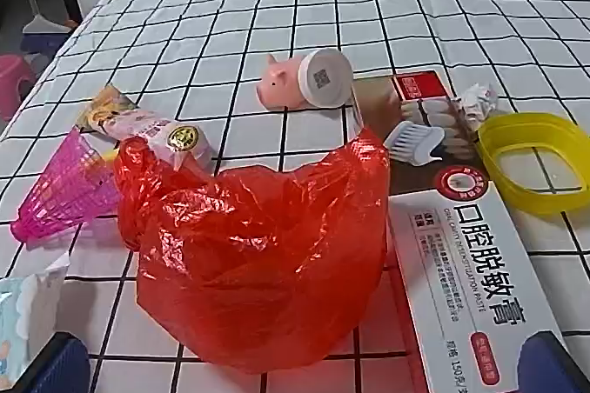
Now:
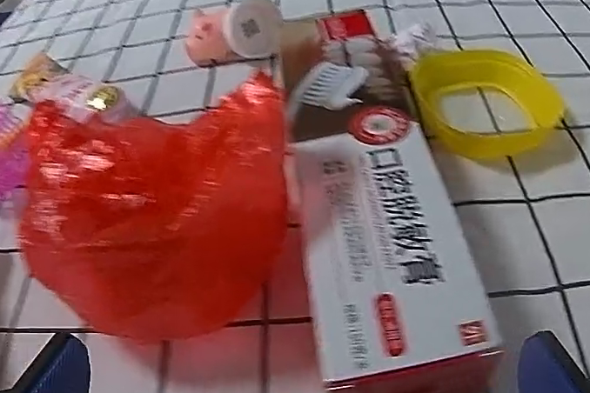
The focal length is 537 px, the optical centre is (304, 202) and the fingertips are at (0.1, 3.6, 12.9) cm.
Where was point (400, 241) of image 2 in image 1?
[488, 287]
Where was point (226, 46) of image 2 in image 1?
[300, 94]
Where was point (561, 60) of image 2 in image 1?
out of view
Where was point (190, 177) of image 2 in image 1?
[305, 224]
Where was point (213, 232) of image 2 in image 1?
[334, 276]
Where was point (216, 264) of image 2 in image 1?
[332, 304]
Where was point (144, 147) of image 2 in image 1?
[261, 193]
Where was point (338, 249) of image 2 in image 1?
[435, 293]
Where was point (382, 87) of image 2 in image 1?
[459, 147]
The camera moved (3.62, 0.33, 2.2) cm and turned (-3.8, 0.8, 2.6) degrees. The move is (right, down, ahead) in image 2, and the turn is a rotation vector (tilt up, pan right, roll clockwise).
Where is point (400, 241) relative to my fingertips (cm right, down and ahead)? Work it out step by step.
In image 1: (488, 287)
Lens distortion: too large to triangulate
Estimated depth ≈ 17.2 cm
Right of the camera = (x - centre x) * depth / focal length = (400 - 304) * 17.2 / 537 = 3.1 cm
Down from the camera = (y - centre y) * depth / focal length = (241 - 202) * 17.2 / 537 = 1.2 cm
Offset = (right, down, depth) - fingertips = (3.1, 1.2, 17.2) - (0.1, 3.6, 12.9) = (3.0, -2.4, 4.3) cm
Would closing now pinch that exact spot? no
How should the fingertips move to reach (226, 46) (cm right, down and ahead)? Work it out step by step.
In image 1: (300, 94)
Lens distortion: small
Without the rotation = (300, 94) rotated by (3.8, -0.8, -2.6) degrees = (287, 57)
Disparity in x = 287 - 226 = 61 px
Pixels from centre = 287 - 304 = -17 px
Depth = (focal length * move right - pixels from centre * move ahead) / disparity = (537 * 3.62 - (-17) * 2.2) / 61 = (1943.94 - (-37.4)) / 61 = 1981.34 / 61 = 32.5 cm
Right of the camera ≈ -4.9 cm
Down from the camera ≈ -9.8 cm
Offset = (right, down, depth) - fingertips = (-4.9, -9.8, 32.5) - (0.1, 3.6, 12.9) = (-5.0, -13.4, 19.6) cm
Would closing now pinch that exact spot? no
